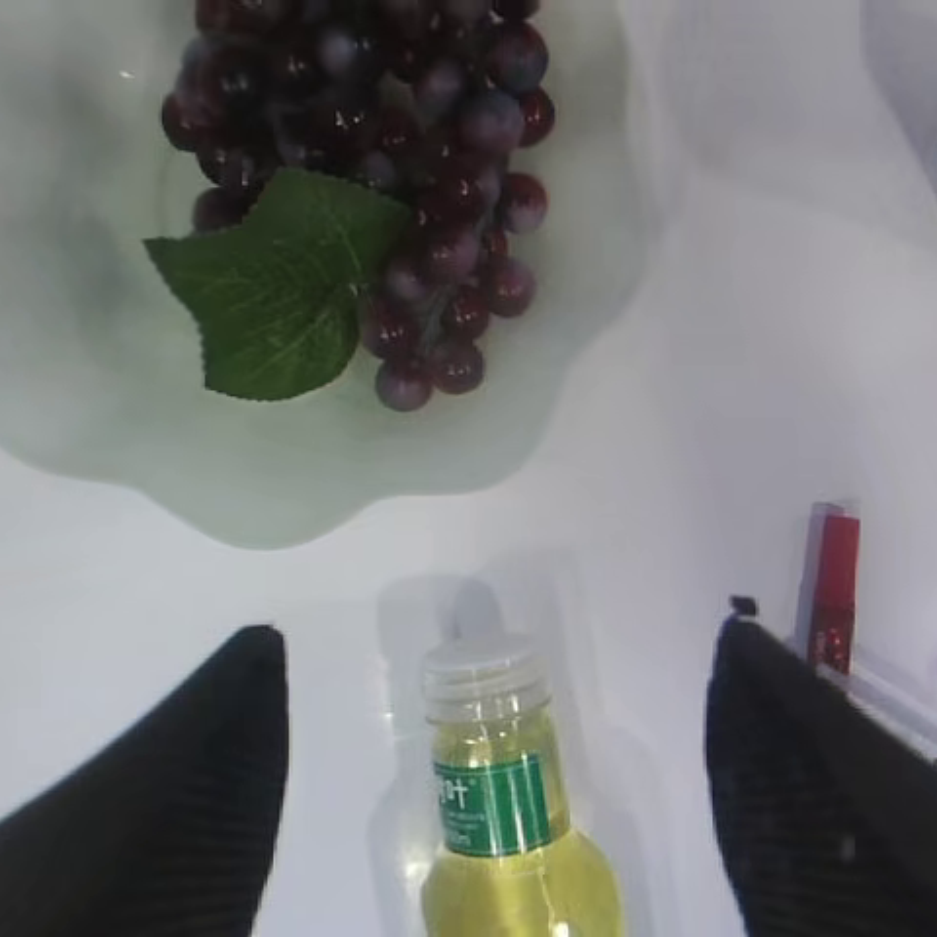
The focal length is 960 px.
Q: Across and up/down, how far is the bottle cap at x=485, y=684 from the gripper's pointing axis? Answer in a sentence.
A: The alignment correction needed for the bottle cap at x=485, y=684 in the tool frame is 0.2 cm left and 10.9 cm down.
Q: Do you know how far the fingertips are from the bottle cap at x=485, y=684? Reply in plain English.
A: Straight-line range from the fingertips to the bottle cap at x=485, y=684: 18.9 cm.
